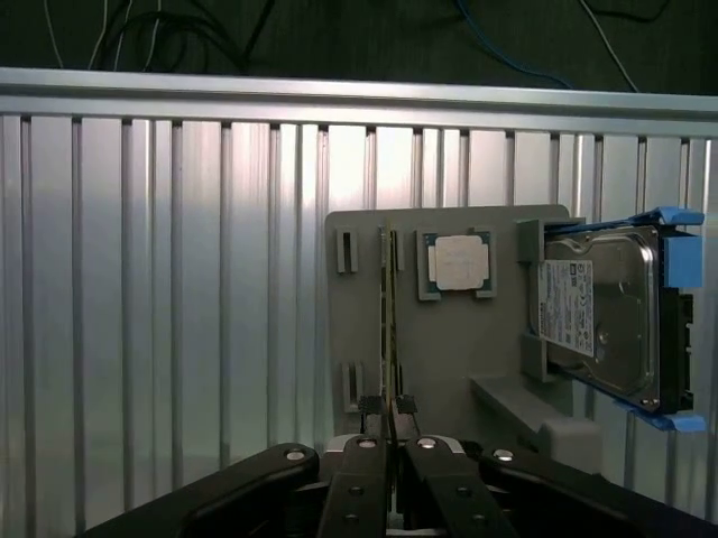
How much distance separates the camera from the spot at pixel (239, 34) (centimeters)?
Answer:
118.3 cm from the camera.
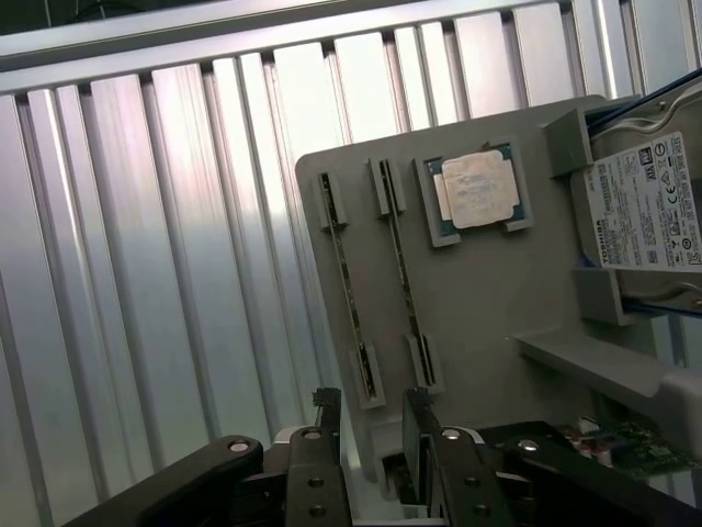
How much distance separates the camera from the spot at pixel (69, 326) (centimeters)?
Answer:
27.7 cm from the camera.
